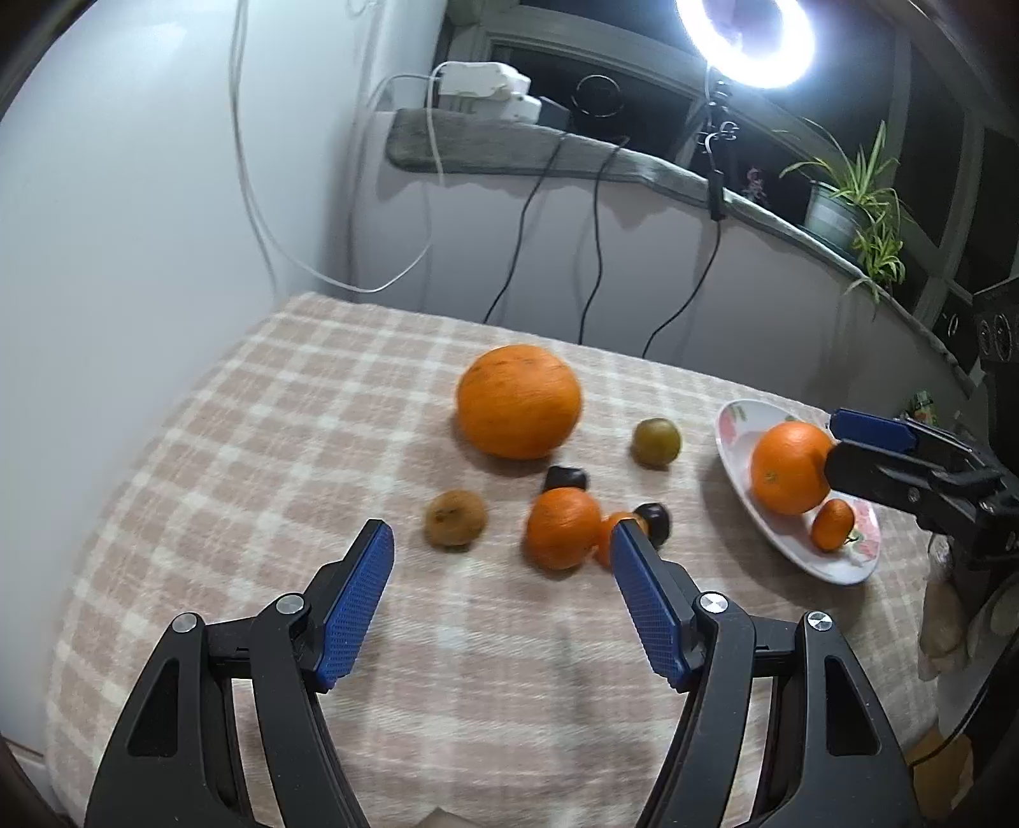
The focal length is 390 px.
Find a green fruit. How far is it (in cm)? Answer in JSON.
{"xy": [656, 442], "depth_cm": 23.8}
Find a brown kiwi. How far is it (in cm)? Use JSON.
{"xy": [456, 520], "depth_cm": 17.2}
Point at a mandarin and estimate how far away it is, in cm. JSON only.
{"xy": [564, 528], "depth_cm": 16.7}
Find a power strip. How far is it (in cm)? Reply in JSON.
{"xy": [483, 88], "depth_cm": 33.5}
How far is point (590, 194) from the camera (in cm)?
41.3
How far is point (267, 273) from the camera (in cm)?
29.4
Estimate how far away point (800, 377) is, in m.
0.555
